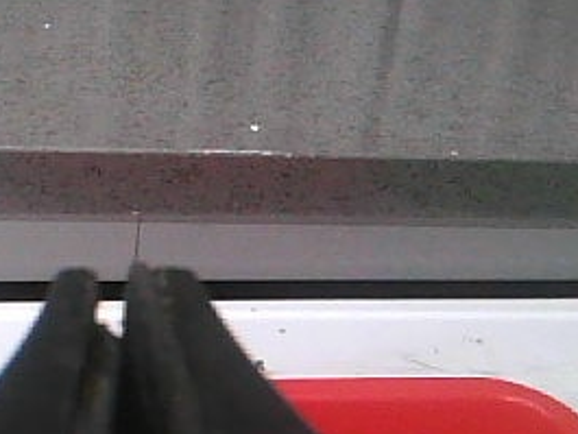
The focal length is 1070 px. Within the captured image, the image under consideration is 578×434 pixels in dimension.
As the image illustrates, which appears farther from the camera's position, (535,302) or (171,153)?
(535,302)

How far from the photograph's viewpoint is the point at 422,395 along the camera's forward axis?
1.707 feet

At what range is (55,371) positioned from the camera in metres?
0.096

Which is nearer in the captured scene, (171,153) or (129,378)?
(129,378)

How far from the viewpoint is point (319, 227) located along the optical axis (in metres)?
0.624

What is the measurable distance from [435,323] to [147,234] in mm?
172

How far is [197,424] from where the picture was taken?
0.087 metres

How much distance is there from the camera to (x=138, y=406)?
10.5cm

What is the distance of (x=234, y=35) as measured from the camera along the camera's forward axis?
748 mm

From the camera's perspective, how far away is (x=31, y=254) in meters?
0.583

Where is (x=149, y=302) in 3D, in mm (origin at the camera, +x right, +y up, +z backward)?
(-14, -9, -111)

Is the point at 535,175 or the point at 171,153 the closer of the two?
the point at 171,153

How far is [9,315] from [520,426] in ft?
0.860

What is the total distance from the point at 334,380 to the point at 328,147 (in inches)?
5.43

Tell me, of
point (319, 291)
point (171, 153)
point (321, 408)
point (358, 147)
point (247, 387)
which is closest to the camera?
point (247, 387)

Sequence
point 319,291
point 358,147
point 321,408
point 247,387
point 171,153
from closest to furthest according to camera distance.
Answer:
point 247,387
point 321,408
point 171,153
point 358,147
point 319,291

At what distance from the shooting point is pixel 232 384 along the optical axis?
9.4 cm

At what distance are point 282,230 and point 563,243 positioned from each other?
17.1 centimetres

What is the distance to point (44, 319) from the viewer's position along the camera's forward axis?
4.30 inches

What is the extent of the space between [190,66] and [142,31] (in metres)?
0.069

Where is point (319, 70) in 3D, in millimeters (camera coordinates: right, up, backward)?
(20, 96, -706)

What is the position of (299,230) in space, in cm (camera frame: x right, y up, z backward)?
(0.6, -0.7, -61.9)

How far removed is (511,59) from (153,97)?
279 millimetres
